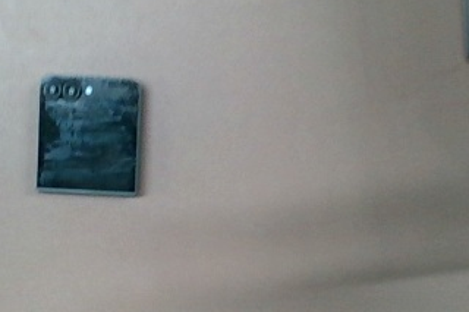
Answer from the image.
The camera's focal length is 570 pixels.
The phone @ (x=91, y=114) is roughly 0.072 metres across.
